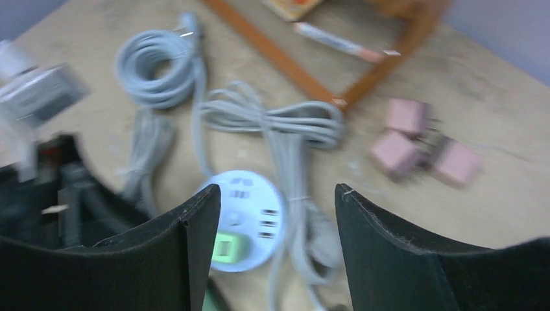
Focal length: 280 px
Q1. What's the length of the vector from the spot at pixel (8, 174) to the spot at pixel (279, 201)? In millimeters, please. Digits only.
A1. 218

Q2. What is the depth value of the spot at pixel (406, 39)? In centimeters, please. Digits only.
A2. 30.9

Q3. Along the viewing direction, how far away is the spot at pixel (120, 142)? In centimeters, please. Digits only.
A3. 37.8

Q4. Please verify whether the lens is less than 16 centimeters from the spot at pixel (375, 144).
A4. Nope

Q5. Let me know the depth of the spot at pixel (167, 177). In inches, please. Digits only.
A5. 14.0

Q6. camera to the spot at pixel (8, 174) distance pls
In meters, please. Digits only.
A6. 0.188

